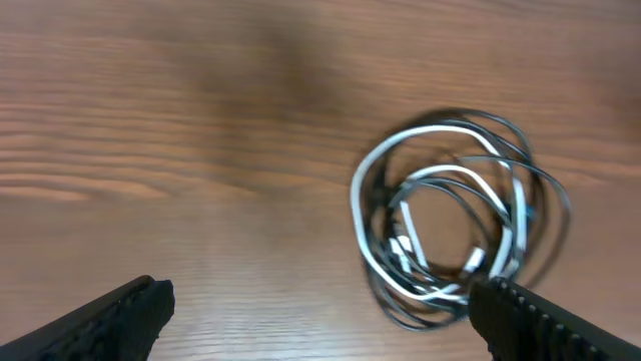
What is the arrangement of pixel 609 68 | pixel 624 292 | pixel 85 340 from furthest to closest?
pixel 609 68
pixel 624 292
pixel 85 340

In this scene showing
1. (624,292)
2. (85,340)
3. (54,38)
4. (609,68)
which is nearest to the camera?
(85,340)

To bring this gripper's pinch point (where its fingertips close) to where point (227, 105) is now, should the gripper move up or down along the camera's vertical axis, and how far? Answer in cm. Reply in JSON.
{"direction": "up", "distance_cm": 10.1}

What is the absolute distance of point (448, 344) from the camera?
294 mm

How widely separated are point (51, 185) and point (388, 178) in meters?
0.285

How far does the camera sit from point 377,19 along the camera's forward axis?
0.331 meters

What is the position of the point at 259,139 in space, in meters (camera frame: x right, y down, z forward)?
(-0.057, -0.037, 0.293)

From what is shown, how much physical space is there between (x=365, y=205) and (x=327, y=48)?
0.512 feet

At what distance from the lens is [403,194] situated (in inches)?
12.02

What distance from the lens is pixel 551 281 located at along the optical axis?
319mm

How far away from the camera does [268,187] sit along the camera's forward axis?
289 millimetres

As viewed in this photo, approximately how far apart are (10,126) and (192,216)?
6.40 inches

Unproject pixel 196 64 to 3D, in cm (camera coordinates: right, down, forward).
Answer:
(-11.5, -10.5, 29.4)

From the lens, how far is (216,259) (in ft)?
0.896

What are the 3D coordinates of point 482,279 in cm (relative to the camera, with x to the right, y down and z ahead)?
(14.8, 9.1, 30.0)

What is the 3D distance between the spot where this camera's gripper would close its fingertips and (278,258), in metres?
0.193

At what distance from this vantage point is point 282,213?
287 millimetres

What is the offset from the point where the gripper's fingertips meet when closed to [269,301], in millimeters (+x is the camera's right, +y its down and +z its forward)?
(-44, 68, 180)

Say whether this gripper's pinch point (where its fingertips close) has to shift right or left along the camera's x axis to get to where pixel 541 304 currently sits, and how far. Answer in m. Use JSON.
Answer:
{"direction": "right", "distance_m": 0.052}

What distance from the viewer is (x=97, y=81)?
0.913 ft

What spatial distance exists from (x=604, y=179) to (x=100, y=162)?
49.5cm

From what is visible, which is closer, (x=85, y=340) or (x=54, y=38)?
(x=85, y=340)

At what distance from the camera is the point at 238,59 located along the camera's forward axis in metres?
0.301

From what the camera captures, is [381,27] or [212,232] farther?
[381,27]

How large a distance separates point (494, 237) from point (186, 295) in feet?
0.938

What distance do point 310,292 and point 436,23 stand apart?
0.299 metres

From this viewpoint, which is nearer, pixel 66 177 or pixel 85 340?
pixel 85 340
